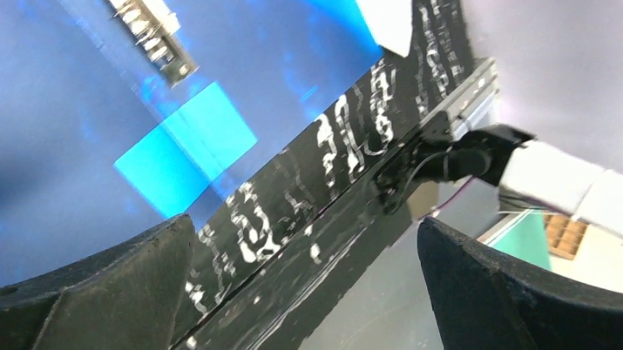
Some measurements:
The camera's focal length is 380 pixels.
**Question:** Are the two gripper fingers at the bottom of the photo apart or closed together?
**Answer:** The two fingers are apart, with a gap between them.

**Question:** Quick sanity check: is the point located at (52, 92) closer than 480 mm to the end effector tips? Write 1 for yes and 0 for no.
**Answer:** 1

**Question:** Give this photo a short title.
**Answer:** Gripper above a patterned tabletop

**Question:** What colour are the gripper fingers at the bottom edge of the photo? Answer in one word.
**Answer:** Black

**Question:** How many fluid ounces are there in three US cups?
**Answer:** 24 fluid ounces

